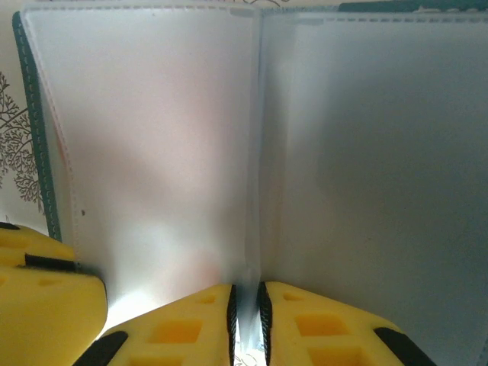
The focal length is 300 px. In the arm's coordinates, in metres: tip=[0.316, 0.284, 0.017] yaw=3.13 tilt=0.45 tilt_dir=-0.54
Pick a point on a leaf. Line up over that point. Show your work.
Leaf: at (252, 191)
Where the gripper would land: (250, 296)
Gap right in the picture ≈ 0.005 m
Gap up in the picture ≈ 0.036 m
Picture right, in the arm's axes = (cos(yaw), sin(yaw)) = (cos(3.13), sin(3.13)) = (-1.000, 0.012)
Picture up, in the arm's axes = (-sin(yaw), cos(yaw)) = (-0.012, -1.000)
Move = gap right × picture right + gap up × picture up = 0.005 × (-1.000, 0.012) + 0.036 × (-0.012, -1.000) = (-0.005, -0.036) m
Target = tip + move = (0.316, 0.284) + (-0.005, -0.036) = (0.311, 0.248) m
Distance to move = √((-0.005)² + (-0.036)²) = 0.036 m
Lined up before the move (within 0.02 m)? 0.036 ≥ 0.02, so no
